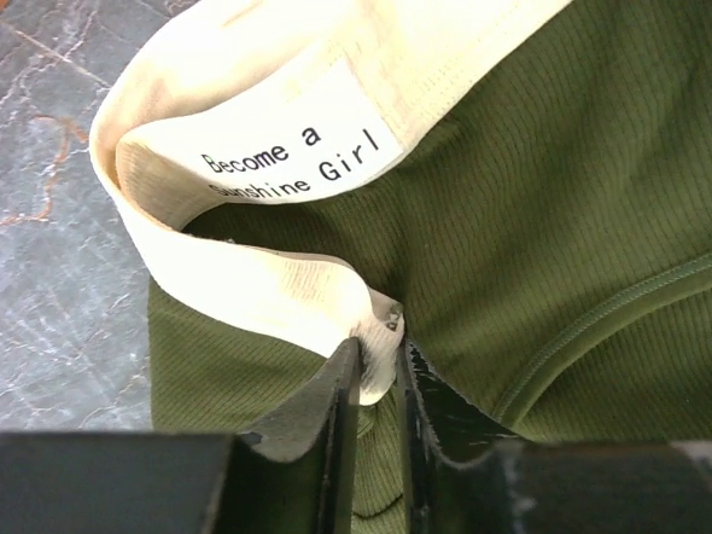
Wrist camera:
How far forward is the dark olive-green underwear at (565, 238), measured from the fingertips along where the gripper points?
Answer: 1.1 cm
aligned with the dark olive-green underwear at (565, 238) within 4 cm? Return a boolean.
Answer: false
